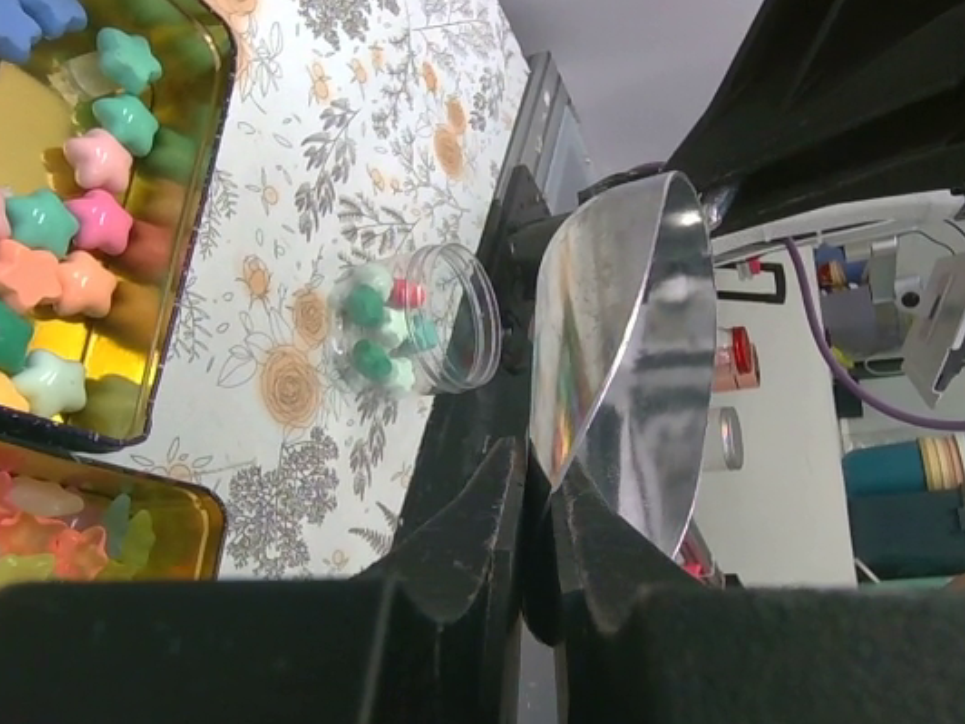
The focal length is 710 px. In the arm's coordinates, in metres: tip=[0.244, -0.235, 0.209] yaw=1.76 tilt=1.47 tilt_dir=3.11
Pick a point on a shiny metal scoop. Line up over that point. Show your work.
Shiny metal scoop: pixel (626, 300)
Spot straight below the gripper: (536, 455)
Offset right in the picture ≈ -0.016 m, after correcting for the viewing angle (in raw pixels, the point is right of the landing spot)
Offset up in the picture ≈ 0.021 m
Picture right, in the arm's axes = (cos(yaw), sin(yaw)) = (cos(1.76), sin(1.76)) = (-0.188, 0.982)
Picture up, in the arm's axes = (-sin(yaw), cos(yaw)) = (-0.982, -0.188)
Move = offset right × picture right + offset up × picture up = -0.016 × (-0.188, 0.982) + 0.021 × (-0.982, -0.188) = (-0.018, -0.020) m
Target = tip + move = (0.244, -0.235) + (-0.018, -0.020) = (0.226, -0.255) m
Length of the move = √((-0.018)² + (-0.020)²) = 0.027 m
Lined up before the move (within 0.02 m)? 0.027 ≥ 0.02, so no
